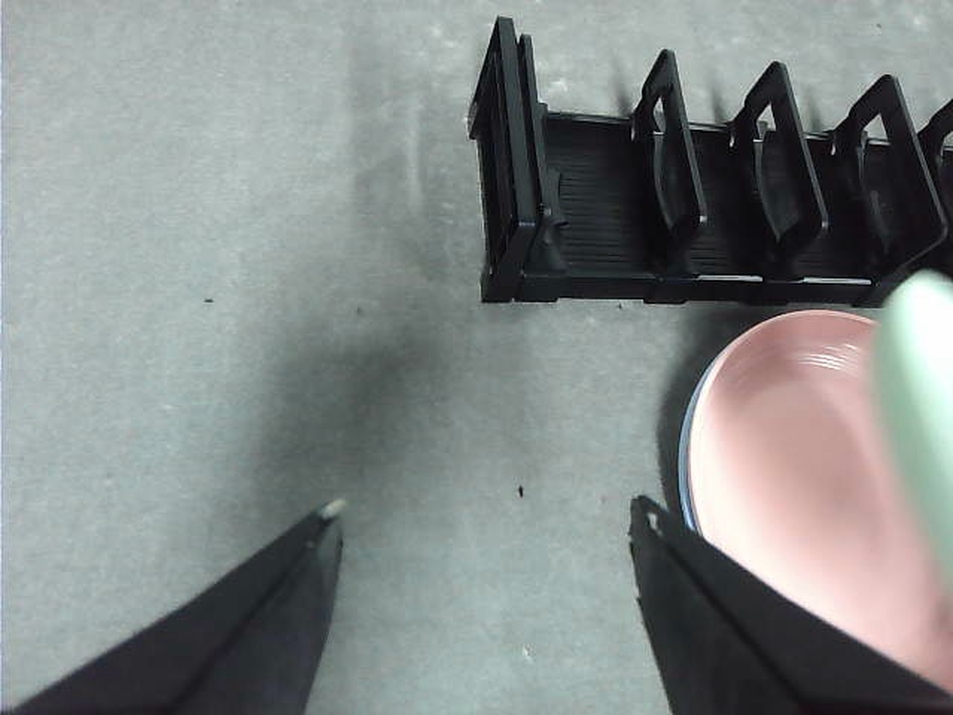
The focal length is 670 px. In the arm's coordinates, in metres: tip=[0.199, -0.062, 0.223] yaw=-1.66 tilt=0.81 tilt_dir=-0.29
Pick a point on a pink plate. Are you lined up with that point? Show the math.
Pink plate: at (789, 447)
Going straight down, the gripper lands at: (401, 611)
Error right in the picture ≈ 0.205 m
Error up in the picture ≈ 0.084 m
Picture right, in the arm's axes = (cos(yaw), sin(yaw)) = (cos(-1.66), sin(-1.66)) = (-0.089, -0.996)
Picture up, in the arm's axes = (-sin(yaw), cos(yaw)) = (0.996, -0.089)
Move = error right * picture right + error up * picture up = 0.205 * (-0.089, -0.996) + 0.084 * (0.996, -0.089) = (0.065, -0.212) m
New position = tip + move = (0.199, -0.062) + (0.065, -0.212) = (0.264, -0.274) m
Length of the move = sqrt(0.065^2 + (-0.212)^2) = 0.222 m
Lined up (within 0.02 m)? 0.222 >= 0.02, so no
